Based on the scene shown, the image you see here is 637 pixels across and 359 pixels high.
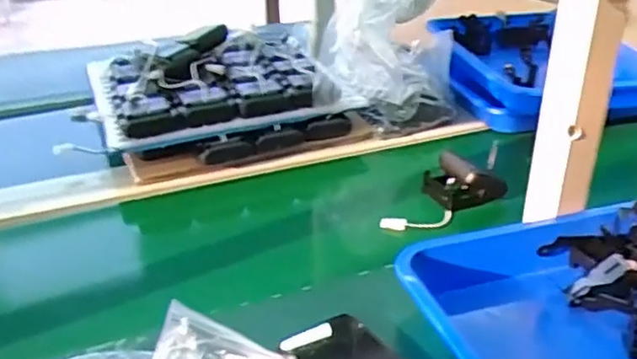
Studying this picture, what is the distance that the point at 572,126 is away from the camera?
0.601 metres

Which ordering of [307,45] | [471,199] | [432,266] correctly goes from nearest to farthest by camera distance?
[432,266] → [471,199] → [307,45]

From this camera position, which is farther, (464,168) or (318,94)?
(318,94)

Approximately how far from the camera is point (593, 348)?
0.534 meters

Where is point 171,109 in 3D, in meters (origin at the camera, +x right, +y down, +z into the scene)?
(-0.181, -0.087, 0.794)

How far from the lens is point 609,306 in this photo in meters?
0.554

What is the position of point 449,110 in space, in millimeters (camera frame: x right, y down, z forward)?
(188, -98, 922)

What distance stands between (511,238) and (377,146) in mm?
331

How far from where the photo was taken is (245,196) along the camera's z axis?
887 millimetres

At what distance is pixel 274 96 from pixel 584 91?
39.1cm

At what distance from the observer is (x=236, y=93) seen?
33.44 inches

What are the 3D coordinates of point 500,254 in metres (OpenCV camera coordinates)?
(0.174, 0.072, 0.616)

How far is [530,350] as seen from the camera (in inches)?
21.36

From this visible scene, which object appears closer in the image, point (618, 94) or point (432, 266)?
point (432, 266)

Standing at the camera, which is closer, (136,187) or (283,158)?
(136,187)

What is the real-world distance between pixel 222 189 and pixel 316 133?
14.8cm

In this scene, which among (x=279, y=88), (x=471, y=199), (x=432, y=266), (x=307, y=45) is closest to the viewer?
(x=432, y=266)

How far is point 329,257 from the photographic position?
0.962 meters

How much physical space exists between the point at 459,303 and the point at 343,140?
35.9 centimetres

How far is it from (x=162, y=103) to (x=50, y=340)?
32.1 cm

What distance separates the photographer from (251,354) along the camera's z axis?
0.491 metres

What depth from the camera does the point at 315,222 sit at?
0.931 m

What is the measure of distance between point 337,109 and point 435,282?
345 millimetres
